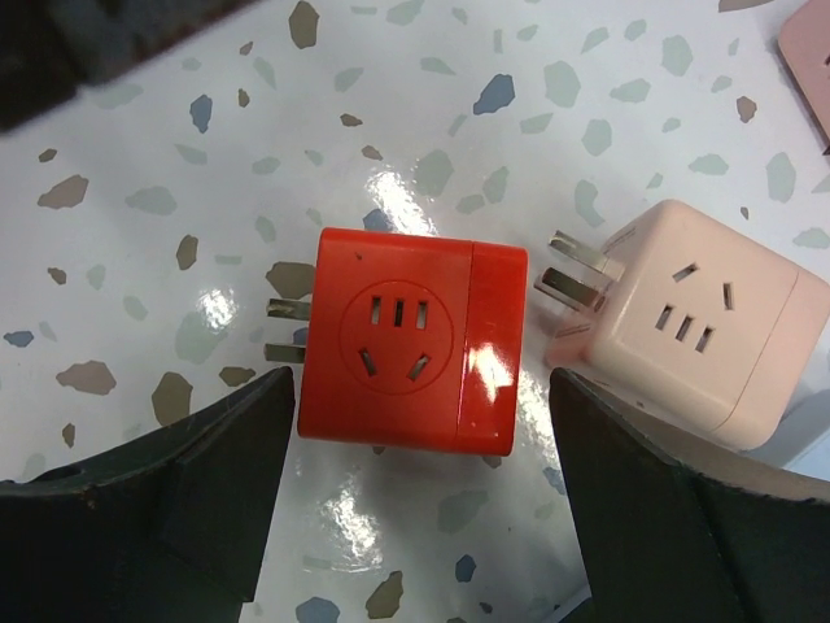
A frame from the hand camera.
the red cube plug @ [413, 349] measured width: 5.7 centimetres.
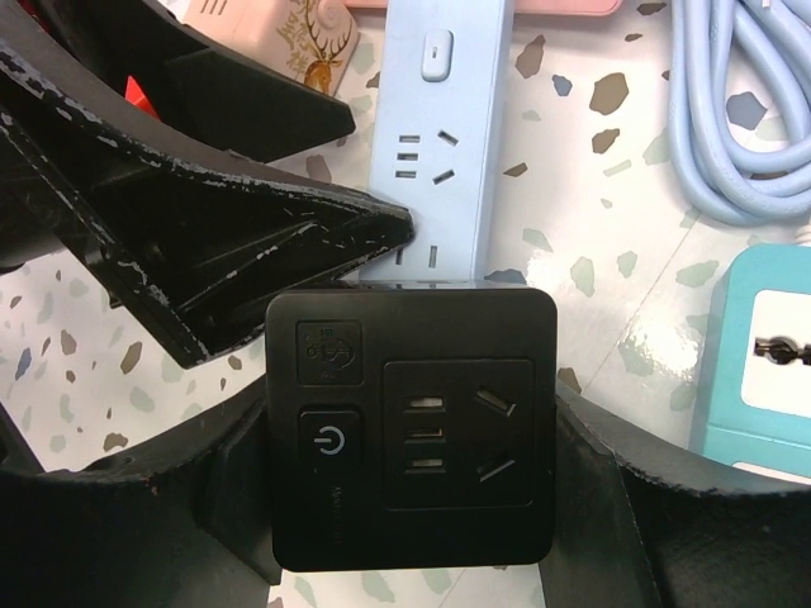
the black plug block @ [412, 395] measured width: 5.7 centimetres.
